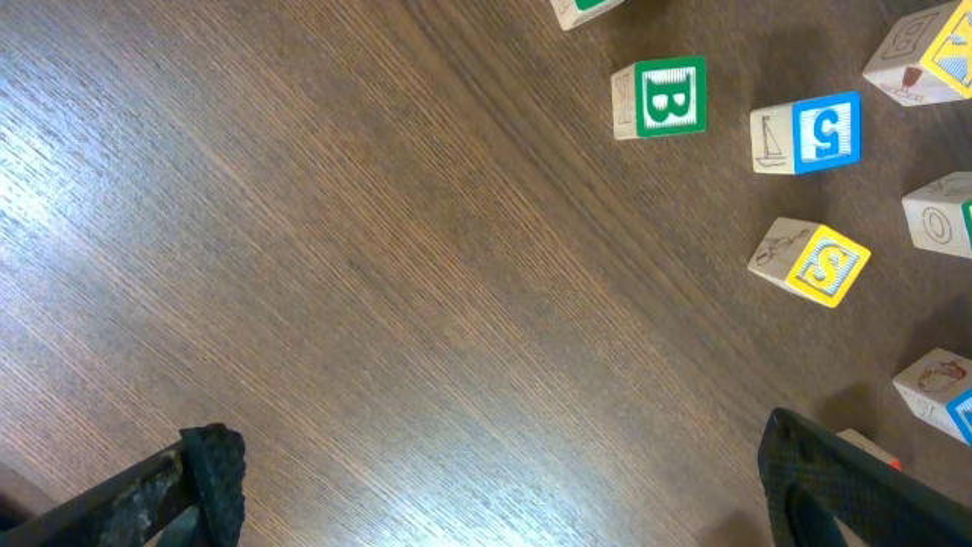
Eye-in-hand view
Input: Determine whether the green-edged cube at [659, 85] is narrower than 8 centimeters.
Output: Yes.
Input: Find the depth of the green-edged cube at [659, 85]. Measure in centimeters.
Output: 20 centimeters.
